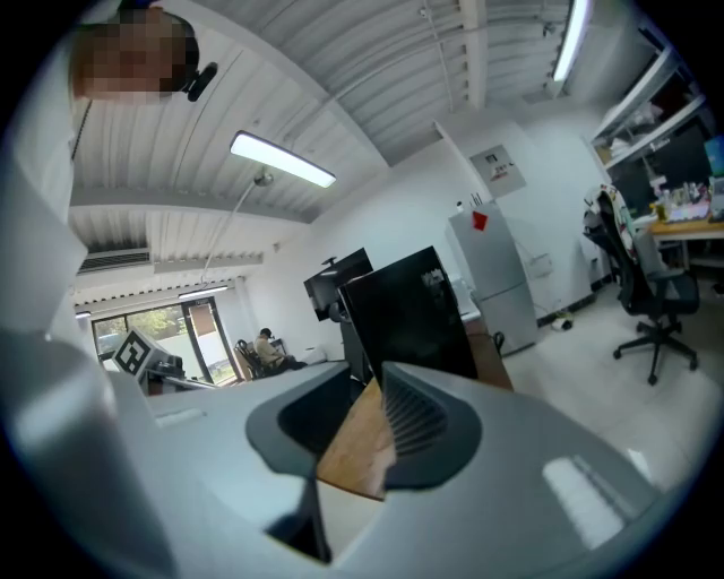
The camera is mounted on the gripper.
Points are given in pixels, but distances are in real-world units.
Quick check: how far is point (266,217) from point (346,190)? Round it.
Roughly 138 cm
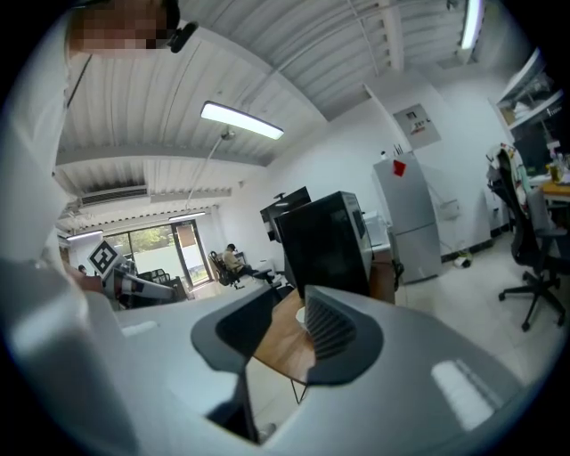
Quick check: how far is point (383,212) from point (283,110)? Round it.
Roughly 219 cm
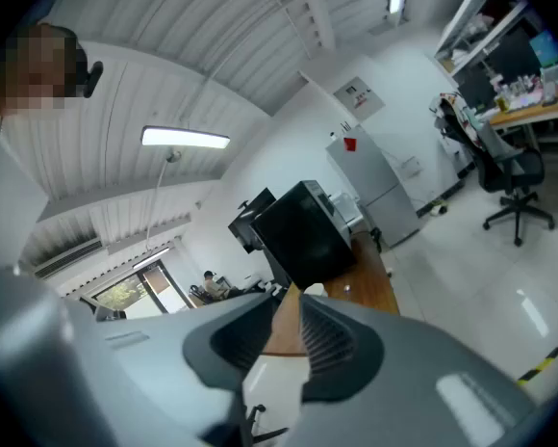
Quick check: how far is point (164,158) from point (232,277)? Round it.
Roughly 341 cm
